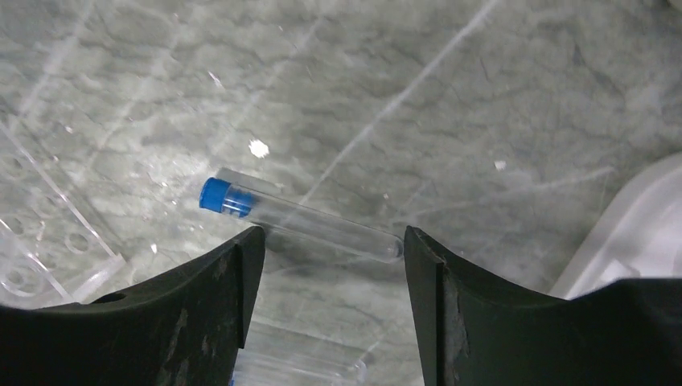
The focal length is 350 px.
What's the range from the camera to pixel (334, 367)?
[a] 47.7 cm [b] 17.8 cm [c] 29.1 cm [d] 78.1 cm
b
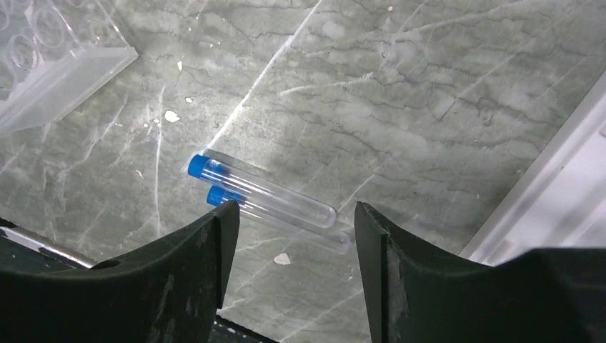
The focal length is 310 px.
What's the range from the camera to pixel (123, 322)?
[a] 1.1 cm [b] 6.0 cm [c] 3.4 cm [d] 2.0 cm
b
